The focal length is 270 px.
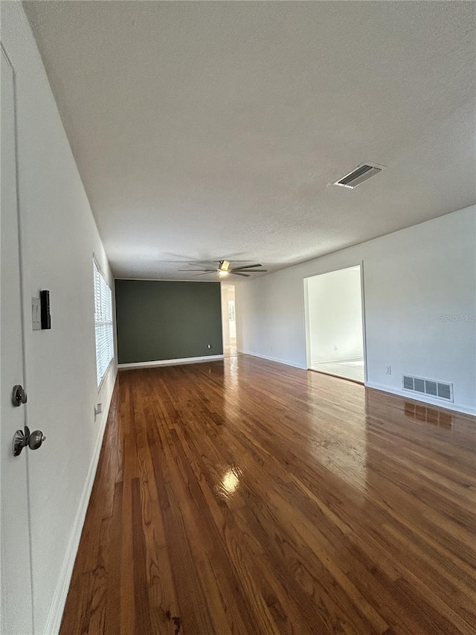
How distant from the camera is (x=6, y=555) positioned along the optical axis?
2.43ft

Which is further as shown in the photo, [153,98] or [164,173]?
[164,173]

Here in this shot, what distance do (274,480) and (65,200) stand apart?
248cm

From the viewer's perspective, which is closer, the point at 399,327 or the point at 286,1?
the point at 286,1

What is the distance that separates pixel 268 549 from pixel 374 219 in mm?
3671

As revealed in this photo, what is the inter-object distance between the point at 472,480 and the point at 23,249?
10.4 feet

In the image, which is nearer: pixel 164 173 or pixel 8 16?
pixel 8 16

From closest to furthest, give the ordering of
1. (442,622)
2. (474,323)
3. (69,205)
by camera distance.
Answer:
(442,622), (69,205), (474,323)

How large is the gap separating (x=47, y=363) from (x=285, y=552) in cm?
159

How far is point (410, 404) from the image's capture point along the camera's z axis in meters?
3.79

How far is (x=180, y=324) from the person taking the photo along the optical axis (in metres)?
8.31

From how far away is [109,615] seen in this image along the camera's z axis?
46.3 inches

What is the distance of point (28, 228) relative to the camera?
3.37 feet

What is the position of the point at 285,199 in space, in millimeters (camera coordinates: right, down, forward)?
(500, -1233, 2783)

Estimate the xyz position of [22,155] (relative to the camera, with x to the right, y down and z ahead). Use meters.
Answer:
(-0.81, -0.61, 1.00)

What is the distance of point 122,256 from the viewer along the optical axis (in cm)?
508

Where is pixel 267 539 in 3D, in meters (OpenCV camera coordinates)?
(0.17, 1.30, 1.56)

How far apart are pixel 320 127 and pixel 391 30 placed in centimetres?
59

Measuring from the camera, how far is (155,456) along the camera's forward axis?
2582mm

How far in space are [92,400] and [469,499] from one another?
3.05 m

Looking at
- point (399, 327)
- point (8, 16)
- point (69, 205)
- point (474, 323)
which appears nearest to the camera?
point (8, 16)

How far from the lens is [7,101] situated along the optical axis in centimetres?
88

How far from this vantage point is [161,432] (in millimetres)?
3172
